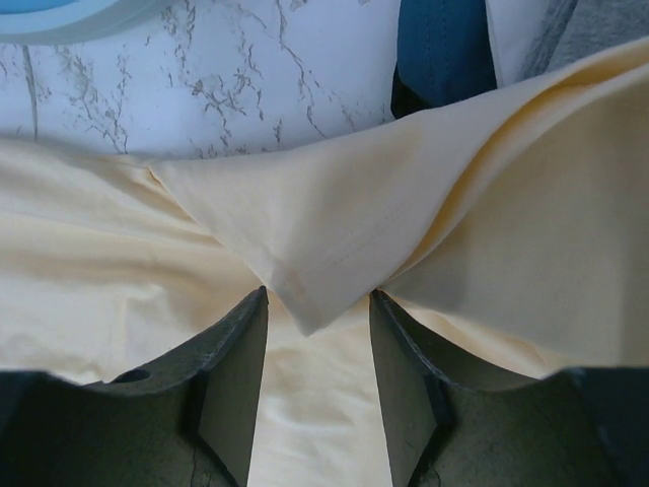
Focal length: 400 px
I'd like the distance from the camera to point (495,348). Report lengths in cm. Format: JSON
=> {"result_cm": 17.8}
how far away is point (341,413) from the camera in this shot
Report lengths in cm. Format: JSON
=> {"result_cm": 21.4}
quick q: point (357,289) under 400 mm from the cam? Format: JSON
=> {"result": true}
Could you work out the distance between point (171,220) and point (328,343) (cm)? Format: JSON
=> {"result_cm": 9.7}
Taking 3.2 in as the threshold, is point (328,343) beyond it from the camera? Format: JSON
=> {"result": true}
